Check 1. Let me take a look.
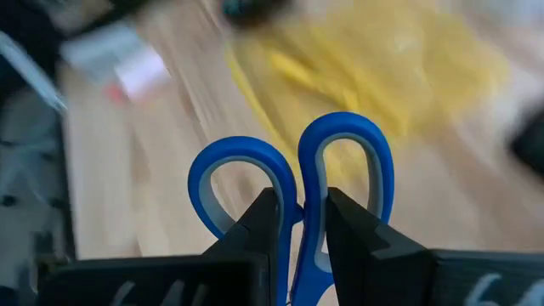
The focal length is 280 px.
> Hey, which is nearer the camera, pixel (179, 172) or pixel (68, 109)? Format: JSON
{"estimate": "pixel (179, 172)"}
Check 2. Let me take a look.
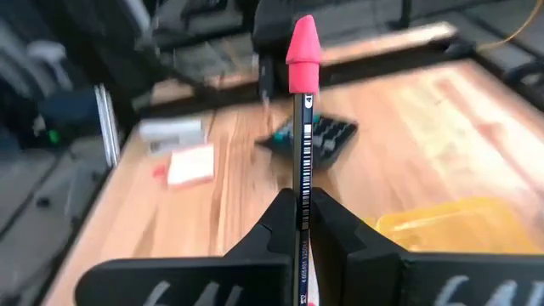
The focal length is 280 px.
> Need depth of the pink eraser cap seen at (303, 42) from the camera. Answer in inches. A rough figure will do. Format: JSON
{"estimate_in": 4}
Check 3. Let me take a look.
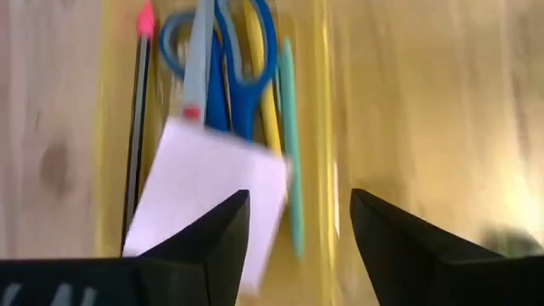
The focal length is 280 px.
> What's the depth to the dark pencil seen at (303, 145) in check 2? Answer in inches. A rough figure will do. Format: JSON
{"estimate_in": 4}
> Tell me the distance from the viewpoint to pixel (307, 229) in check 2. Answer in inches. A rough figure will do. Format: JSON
{"estimate_in": 4}
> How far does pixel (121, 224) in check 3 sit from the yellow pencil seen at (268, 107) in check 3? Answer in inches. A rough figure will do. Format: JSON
{"estimate_in": 5}
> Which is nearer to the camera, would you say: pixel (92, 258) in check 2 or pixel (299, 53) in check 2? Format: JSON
{"estimate": "pixel (299, 53) in check 2"}
